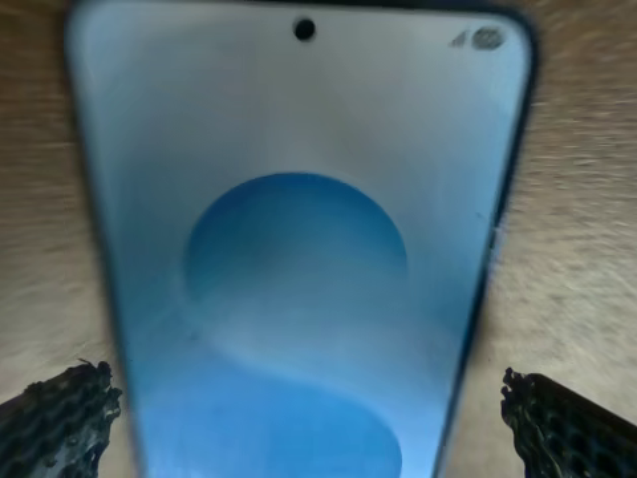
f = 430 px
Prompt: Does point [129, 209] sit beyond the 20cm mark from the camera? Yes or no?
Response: No.

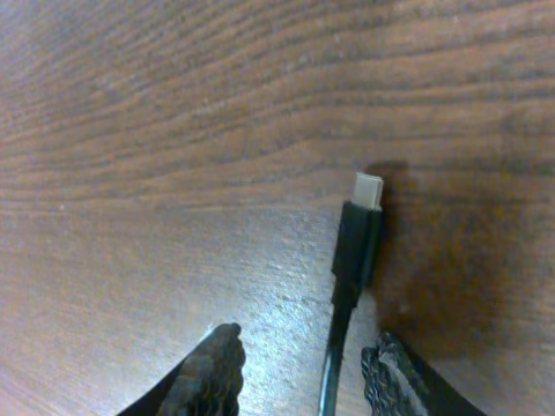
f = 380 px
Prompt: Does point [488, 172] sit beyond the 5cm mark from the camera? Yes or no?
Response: Yes.

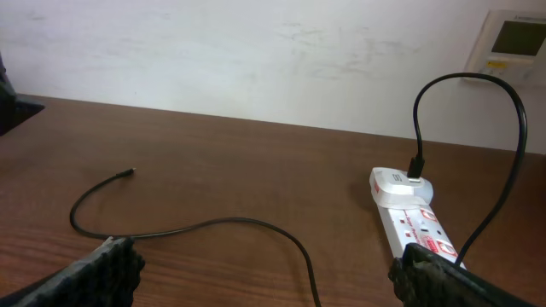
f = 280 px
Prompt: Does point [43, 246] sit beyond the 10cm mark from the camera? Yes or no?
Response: Yes.

